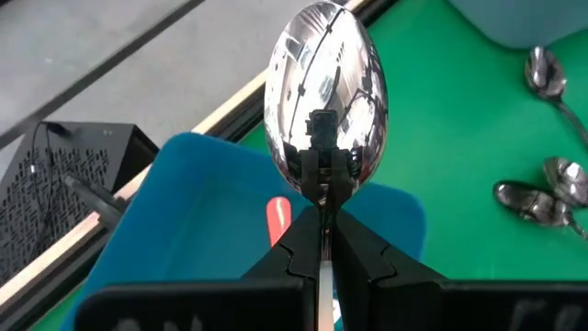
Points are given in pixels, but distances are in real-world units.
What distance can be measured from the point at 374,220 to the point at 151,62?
156.5 cm

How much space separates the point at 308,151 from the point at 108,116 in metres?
1.543

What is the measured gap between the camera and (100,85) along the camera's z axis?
141.5 centimetres

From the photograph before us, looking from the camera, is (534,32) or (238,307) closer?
(238,307)

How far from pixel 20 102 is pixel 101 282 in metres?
1.759

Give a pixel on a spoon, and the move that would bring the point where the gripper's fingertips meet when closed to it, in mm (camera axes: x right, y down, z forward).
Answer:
[323,101], offset (-3, -36, -33)

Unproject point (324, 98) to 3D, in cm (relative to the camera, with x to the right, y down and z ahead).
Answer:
(0.7, -1.8, 7.7)

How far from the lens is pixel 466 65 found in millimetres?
308

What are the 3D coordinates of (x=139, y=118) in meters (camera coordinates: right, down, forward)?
(-0.706, -0.224, 1.322)

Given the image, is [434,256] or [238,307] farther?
[434,256]

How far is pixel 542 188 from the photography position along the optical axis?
0.246 meters

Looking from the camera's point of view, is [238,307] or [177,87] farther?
[177,87]

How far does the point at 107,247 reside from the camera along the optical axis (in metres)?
0.180

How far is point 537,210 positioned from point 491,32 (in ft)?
0.616

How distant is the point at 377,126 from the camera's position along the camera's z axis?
78mm

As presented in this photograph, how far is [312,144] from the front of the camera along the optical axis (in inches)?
3.02

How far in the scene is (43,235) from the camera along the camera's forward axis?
0.526 m

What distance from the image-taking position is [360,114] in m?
0.076
